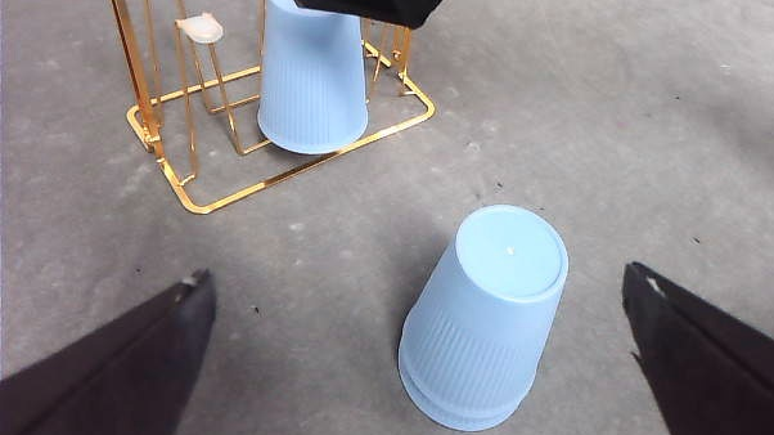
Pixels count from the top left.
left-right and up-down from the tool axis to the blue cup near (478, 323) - right by 2.7 centimeters, then down by 11.1 centimeters
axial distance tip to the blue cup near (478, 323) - 13.1 centimeters
